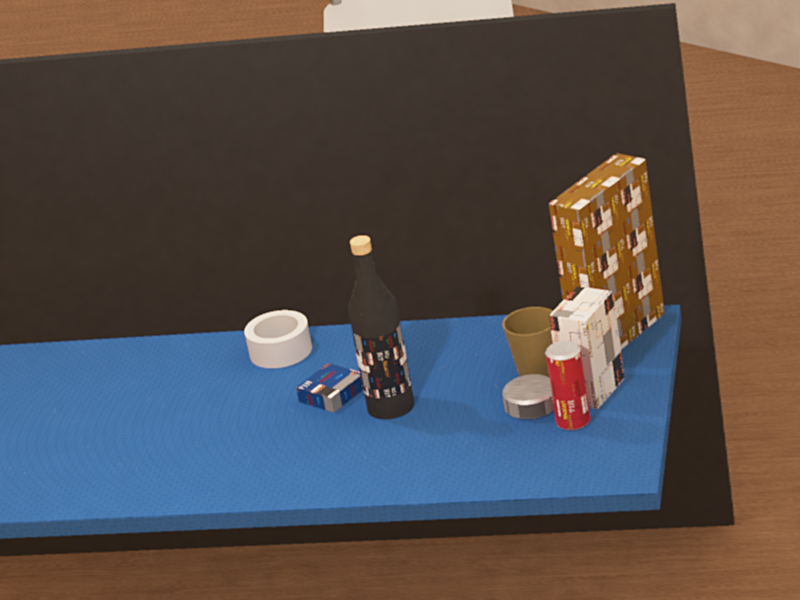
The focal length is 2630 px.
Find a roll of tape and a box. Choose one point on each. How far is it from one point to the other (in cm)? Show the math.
Roll of tape: pixel (278, 339), depth ≈ 431.0 cm
Box: pixel (330, 387), depth ≈ 418.8 cm
Gap across the image ≈ 11.6 cm
Depth gap = 431.0 - 418.8 = 12.2 cm
Total distance = √(gap across the image² + depth gap²) = √(11.6² + 12.2²) = 16.8 cm
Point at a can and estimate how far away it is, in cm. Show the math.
Location: (528, 397)
Edges: (504, 401), (551, 394)
Apparent size = √((551 - 504)² + (401 - 394)²) = 48 px
True size ≈ 7.3 cm
Distance = focal length · true size / apparent size = 2630 · 7.3 / 48 = 400.0 cm
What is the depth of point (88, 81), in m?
4.659
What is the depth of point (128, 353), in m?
4.447
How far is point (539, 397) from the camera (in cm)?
405.2
